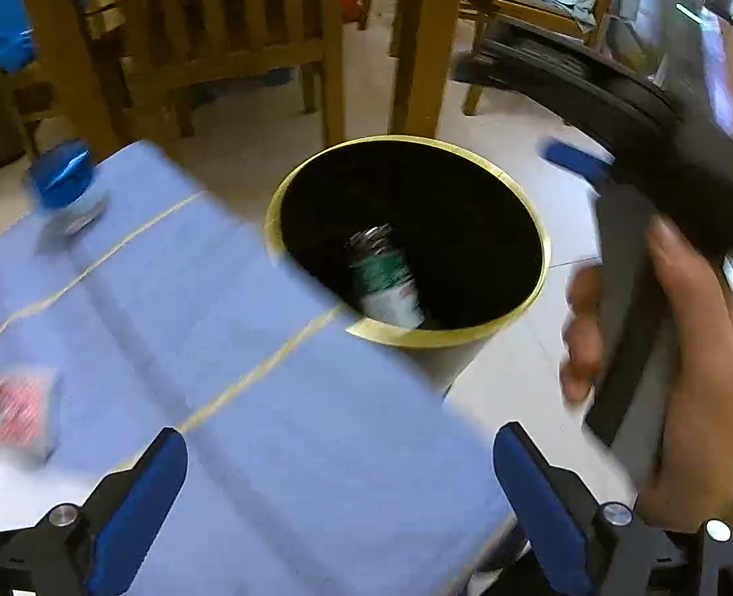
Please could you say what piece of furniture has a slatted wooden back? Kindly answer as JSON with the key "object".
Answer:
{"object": "chair"}
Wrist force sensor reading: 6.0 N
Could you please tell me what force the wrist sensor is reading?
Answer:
6.0 N
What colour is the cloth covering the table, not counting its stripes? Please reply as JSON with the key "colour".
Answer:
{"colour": "blue"}
Under 9 centimetres from the camera, the point at (2, 407)? Return a boolean.
Answer:
false
How far does the camera sit from the spot at pixel (65, 103)? A rough figure will do. Say it as you would aloud.
Answer:
fifty-five centimetres
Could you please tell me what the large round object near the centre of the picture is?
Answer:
It is an open bin.
The spot at pixel (65, 103) and the bin at (525, 233): distance? A rough figure will do. Say it as you would aloud.
Answer:
eighty centimetres
